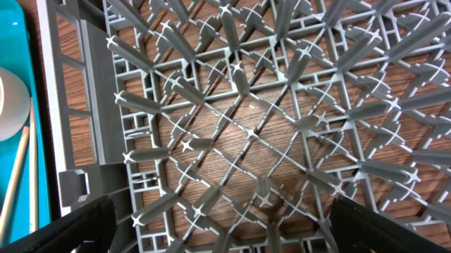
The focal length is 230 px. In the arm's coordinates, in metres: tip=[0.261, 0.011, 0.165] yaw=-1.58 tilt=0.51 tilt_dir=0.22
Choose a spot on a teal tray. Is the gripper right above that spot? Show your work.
Teal tray: at (15, 49)
Going straight down, the gripper lands at: (242, 166)
Gap right in the picture ≈ -0.326 m
Gap up in the picture ≈ 0.158 m
Picture right, in the arm's axes = (cos(yaw), sin(yaw)) = (cos(-1.58), sin(-1.58)) = (-0.009, -1.000)
Picture up, in the arm's axes = (-sin(yaw), cos(yaw)) = (1.000, -0.009)
Move = gap right × picture right + gap up × picture up = -0.326 × (-0.009, -1.000) + 0.158 × (1.000, -0.009) = (0.161, 0.325) m
New position = tip + move = (0.261, 0.011) + (0.161, 0.325) = (0.422, 0.336) m
Distance to move = √(0.161² + 0.325²) = 0.363 m
Lined up (within 0.02 m)? 0.363 ≥ 0.02, so no
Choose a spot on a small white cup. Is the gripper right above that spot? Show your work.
Small white cup: at (15, 95)
Going straight down, the gripper lands at: (242, 166)
Gap right in the picture ≈ -0.284 m
Gap up in the picture ≈ 0.084 m
Picture right, in the arm's axes = (cos(yaw), sin(yaw)) = (cos(-1.58), sin(-1.58)) = (-0.009, -1.000)
Picture up, in the arm's axes = (-sin(yaw), cos(yaw)) = (1.000, -0.009)
Move = gap right × picture right + gap up × picture up = -0.284 × (-0.009, -1.000) + 0.084 × (1.000, -0.009) = (0.087, 0.283) m
New position = tip + move = (0.261, 0.011) + (0.087, 0.283) = (0.348, 0.294) m
Distance to move = √(0.087² + 0.283²) = 0.296 m
Lined up (within 0.02 m)? 0.296 ≥ 0.02, so no
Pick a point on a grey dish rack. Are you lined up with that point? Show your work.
Grey dish rack: at (392, 37)
Going straight down, the gripper lands at: (242, 166)
Gap right in the picture ≈ 0.159 m
Gap up in the picture ≈ 0.138 m
Picture right, in the arm's axes = (cos(yaw), sin(yaw)) = (cos(-1.58), sin(-1.58)) = (-0.009, -1.000)
Picture up, in the arm's axes = (-sin(yaw), cos(yaw)) = (1.000, -0.009)
Move = gap right × picture right + gap up × picture up = 0.159 × (-0.009, -1.000) + 0.138 × (1.000, -0.009) = (0.137, -0.160) m
New position = tip + move = (0.261, 0.011) + (0.137, -0.160) = (0.398, -0.149) m
Distance to move = √(0.137² + (-0.160)²) = 0.211 m
Lined up (within 0.02 m)? 0.211 ≥ 0.02, so no
